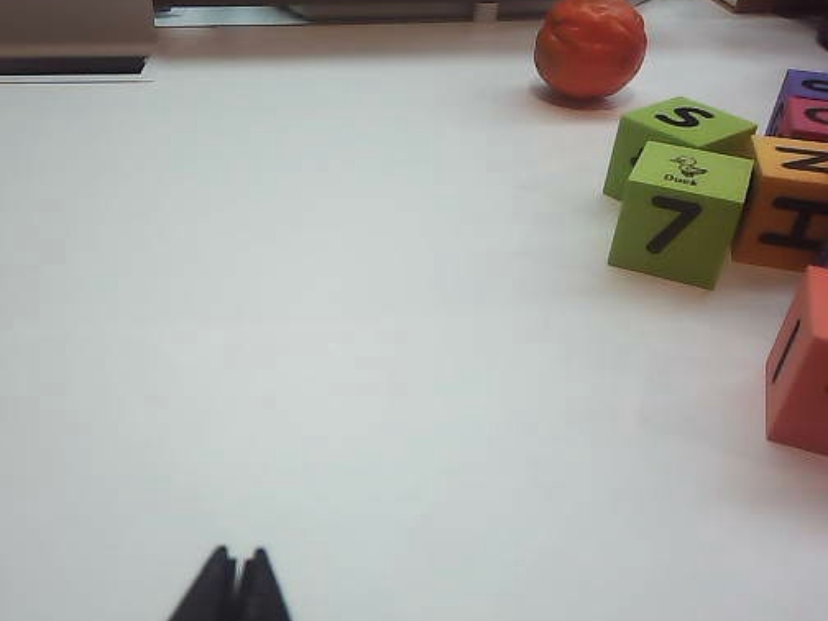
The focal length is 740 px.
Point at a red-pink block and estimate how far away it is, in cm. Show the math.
Pixel: (797, 365)
Opposite edges: (796, 294), (796, 446)
Size in the image = 446 − 294 = 152 px
True size ≈ 6.0 cm
Depth = focal length × true size ÷ size in the image = 740 × 6.0 ÷ 152 = 29.2 cm
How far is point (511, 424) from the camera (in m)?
0.295
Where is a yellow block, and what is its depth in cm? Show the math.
Pixel: (782, 232)
Opposite edges: (776, 267), (795, 140)
Size in the image = √((795 − 776)² + (267 − 140)²) = 128 px
True size ≈ 6.6 cm
Depth = focal length × true size ÷ size in the image = 740 × 6.6 ÷ 128 = 38.2 cm
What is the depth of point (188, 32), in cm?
73.6
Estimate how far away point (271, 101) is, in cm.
58.3
